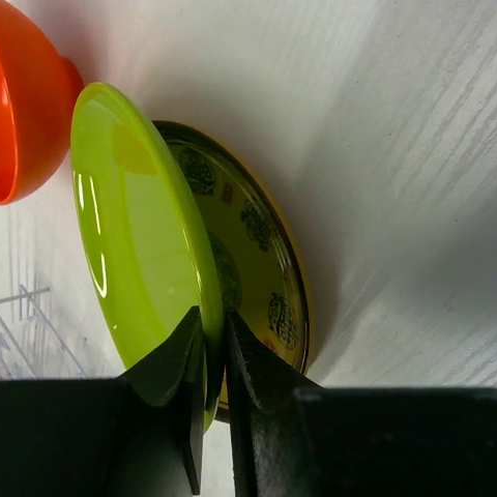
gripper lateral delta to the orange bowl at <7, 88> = Left by 9.2 cm
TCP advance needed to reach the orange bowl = 8.9 cm
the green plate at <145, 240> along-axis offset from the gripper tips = 5.2 cm
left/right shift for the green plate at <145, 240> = Left by 3.4 cm
